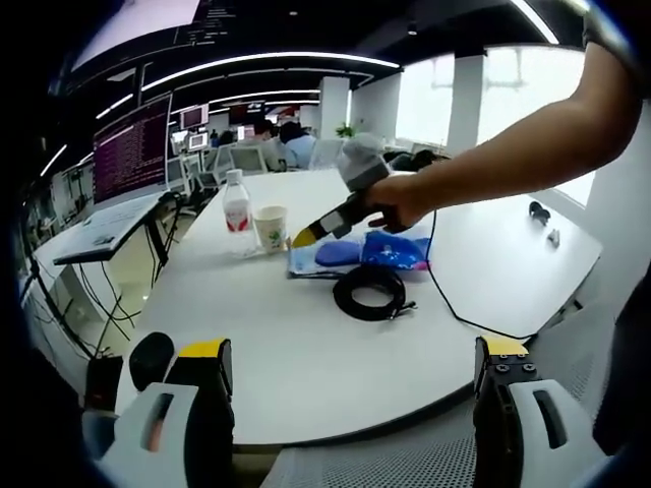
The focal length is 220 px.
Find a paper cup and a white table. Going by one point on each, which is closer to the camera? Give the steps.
Paper cup: pixel (271, 227), depth ≈ 39.7 cm
White table: pixel (305, 356), depth ≈ 24.4 cm
Depths: 24.4 < 39.7
Answer: white table
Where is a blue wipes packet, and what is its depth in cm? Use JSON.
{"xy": [358, 252], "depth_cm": 43.1}
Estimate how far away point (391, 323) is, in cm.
29.6
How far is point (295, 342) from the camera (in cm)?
26.2
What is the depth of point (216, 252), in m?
0.425
